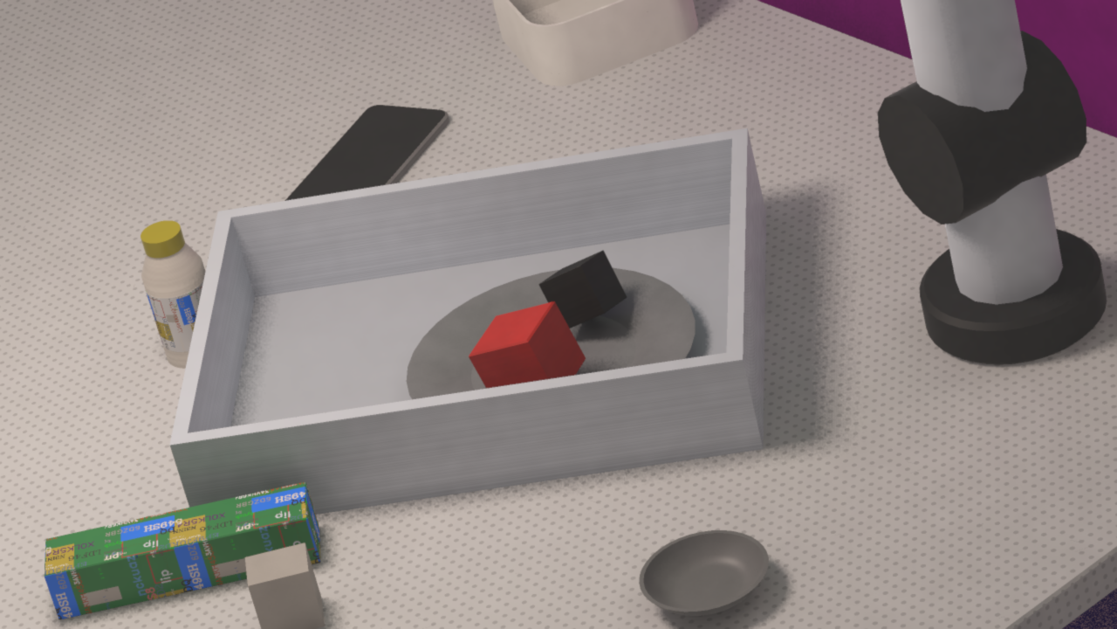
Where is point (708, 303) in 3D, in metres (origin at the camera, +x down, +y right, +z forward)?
(-0.008, 0.107, 3.162)

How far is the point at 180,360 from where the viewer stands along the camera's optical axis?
3240 millimetres

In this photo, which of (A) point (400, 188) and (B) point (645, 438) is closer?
(B) point (645, 438)

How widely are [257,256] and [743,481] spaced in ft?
1.604

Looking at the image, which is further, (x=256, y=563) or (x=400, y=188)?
(x=400, y=188)

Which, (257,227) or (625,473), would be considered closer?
(625,473)

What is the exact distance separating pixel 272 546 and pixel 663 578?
0.282 metres

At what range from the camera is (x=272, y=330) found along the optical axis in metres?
3.256

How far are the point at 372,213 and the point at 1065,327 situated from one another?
0.548 metres

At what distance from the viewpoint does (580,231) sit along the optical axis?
3.254 metres

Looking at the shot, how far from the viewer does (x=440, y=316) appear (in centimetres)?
322.3

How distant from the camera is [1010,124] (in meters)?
2.943

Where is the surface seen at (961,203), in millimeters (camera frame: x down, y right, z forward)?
(-74, 270, 2948)

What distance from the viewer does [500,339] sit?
306.6cm

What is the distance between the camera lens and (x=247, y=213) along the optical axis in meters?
3.261

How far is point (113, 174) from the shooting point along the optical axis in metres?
3.507

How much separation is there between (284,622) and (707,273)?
45.7 centimetres

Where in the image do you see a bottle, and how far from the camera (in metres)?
(172, 286), 3.203 metres
